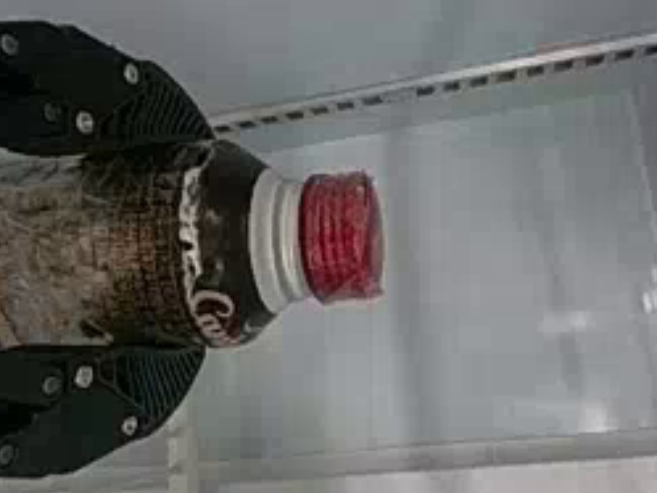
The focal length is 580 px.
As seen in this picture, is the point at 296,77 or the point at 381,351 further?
the point at 381,351

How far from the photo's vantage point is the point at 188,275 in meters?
0.139

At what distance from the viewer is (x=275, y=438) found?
311 mm

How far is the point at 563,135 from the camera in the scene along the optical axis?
293 mm

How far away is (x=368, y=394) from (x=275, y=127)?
0.502ft

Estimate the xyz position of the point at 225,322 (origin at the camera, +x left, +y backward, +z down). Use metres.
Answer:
(0.025, -0.145, 0.019)

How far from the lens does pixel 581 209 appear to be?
28.6 centimetres

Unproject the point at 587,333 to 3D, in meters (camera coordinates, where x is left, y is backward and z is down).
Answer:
(-0.129, -0.274, 0.044)

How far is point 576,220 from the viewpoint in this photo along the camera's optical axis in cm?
28.6

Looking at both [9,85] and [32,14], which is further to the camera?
[32,14]

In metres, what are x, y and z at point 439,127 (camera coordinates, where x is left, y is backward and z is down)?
(-0.062, -0.313, -0.066)

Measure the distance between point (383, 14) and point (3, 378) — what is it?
19.2cm

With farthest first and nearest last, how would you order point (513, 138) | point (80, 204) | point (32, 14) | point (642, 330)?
point (513, 138) → point (642, 330) → point (32, 14) → point (80, 204)

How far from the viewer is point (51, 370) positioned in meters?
0.122

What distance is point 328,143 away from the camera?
33.1 centimetres

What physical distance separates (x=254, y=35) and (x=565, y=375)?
0.215m

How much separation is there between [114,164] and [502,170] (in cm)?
21.2

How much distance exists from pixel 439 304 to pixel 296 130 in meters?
0.124

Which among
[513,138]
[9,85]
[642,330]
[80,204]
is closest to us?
[9,85]

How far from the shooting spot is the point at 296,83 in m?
0.284

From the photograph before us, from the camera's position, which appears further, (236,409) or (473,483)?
(236,409)

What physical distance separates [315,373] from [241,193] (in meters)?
0.189

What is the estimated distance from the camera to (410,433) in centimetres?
29.1
